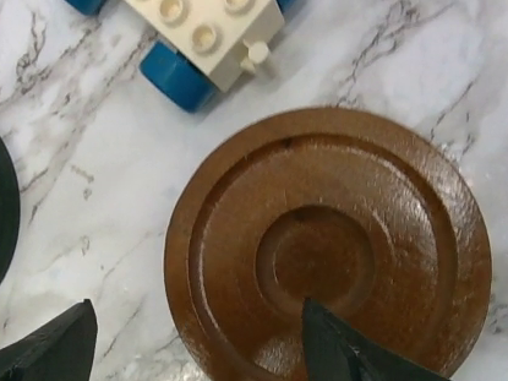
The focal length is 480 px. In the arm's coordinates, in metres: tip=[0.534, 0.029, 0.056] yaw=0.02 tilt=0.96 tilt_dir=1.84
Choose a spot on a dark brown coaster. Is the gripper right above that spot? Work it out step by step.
Dark brown coaster: pixel (329, 206)
Where the gripper would land: (226, 309)
Offset right in the picture ≈ 0.039 m
Offset up in the picture ≈ 0.035 m
Picture right, in the arm's axes = (cos(yaw), sin(yaw)) = (cos(0.02), sin(0.02)) = (1.000, 0.020)
Picture up, in the arm's axes = (-sin(yaw), cos(yaw)) = (-0.020, 1.000)
Move = offset right × picture right + offset up × picture up = 0.039 × (1.000, 0.020) + 0.035 × (-0.020, 1.000) = (0.038, 0.036) m
New position = tip + move = (0.534, 0.029) + (0.038, 0.036) = (0.572, 0.065) m
Length of the move = √(0.038² + 0.036²) = 0.052 m
Lined up (within 0.02 m)? 0.052 ≥ 0.02, so no
